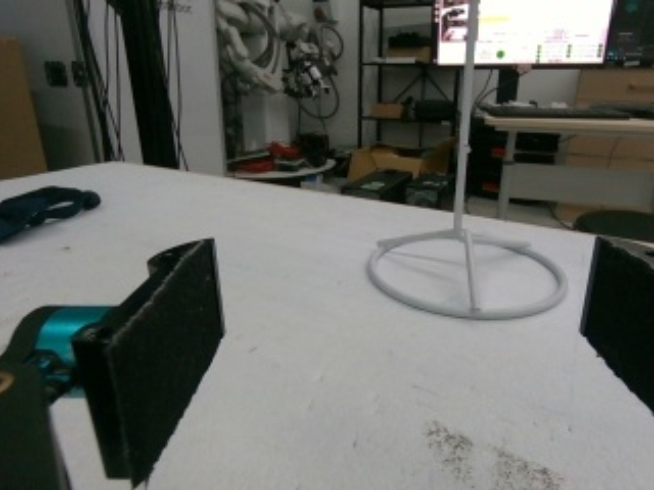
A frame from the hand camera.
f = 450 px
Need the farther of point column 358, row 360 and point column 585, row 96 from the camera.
Point column 585, row 96 sits farther back.
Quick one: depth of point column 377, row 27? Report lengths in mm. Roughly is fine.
Looks like 3097 mm.
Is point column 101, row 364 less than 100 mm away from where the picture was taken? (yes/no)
Yes.
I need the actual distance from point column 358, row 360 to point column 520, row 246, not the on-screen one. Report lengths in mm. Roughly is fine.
Just about 196 mm.
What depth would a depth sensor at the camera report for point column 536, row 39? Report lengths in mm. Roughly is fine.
1499 mm.
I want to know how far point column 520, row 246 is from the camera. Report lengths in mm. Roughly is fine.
Estimated at 346 mm.
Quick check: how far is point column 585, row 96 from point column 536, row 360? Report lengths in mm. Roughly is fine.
It comes to 2334 mm.
